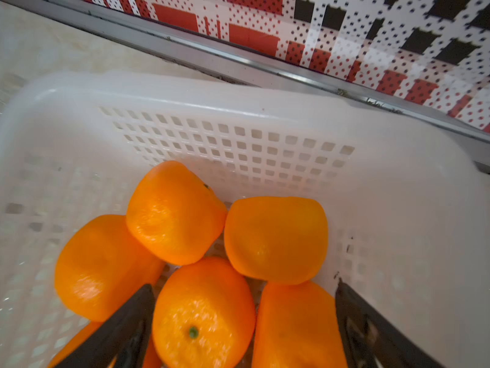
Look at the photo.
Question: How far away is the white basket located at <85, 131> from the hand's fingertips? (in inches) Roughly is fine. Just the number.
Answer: 7

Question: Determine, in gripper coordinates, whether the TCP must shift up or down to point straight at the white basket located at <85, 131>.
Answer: up

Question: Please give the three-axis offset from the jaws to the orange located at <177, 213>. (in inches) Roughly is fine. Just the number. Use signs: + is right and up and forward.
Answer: (-2, 0, 2)

